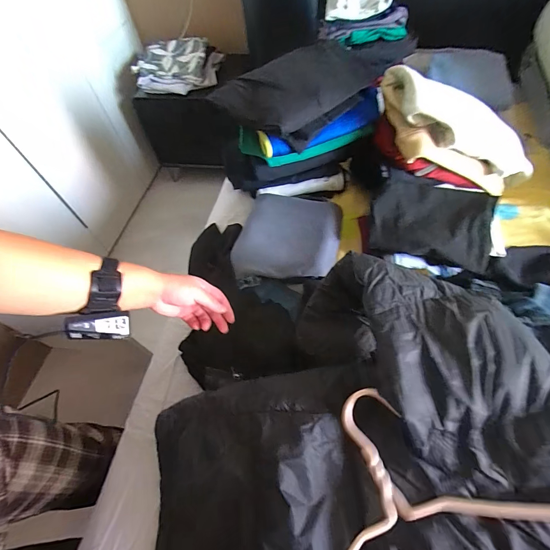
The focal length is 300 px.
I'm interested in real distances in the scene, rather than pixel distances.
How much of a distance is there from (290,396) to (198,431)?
0.519 feet

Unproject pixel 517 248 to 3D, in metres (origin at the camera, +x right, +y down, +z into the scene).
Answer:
(0.522, -0.057, 0.656)

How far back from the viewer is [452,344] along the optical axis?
0.335 meters

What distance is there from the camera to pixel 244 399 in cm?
45.4

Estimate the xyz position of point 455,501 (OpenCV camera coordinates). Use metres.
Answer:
(0.164, 0.206, 0.277)

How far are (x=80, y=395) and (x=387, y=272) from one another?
1.145 meters

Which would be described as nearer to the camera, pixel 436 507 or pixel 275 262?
pixel 436 507

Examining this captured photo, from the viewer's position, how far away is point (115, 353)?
3.721 feet

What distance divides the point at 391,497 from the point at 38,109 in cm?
179.0

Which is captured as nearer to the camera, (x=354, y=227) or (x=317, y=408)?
(x=317, y=408)

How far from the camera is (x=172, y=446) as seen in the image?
1.591ft

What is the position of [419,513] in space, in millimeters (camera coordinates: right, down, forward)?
(133, 219, 279)

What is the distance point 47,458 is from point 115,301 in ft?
1.072

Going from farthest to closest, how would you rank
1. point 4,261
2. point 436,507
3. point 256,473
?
point 256,473
point 4,261
point 436,507

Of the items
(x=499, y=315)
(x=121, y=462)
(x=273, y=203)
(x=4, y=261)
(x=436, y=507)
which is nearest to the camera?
(x=436, y=507)

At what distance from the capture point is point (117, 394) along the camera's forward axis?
1.073m

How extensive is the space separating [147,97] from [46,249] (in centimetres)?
134.7

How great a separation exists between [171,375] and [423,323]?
47.9 cm

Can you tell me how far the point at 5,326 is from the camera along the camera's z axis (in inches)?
41.66

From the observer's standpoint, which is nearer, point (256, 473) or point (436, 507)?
point (436, 507)

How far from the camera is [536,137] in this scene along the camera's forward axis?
83.4 centimetres

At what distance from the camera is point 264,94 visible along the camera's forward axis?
648 millimetres

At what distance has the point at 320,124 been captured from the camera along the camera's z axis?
621mm
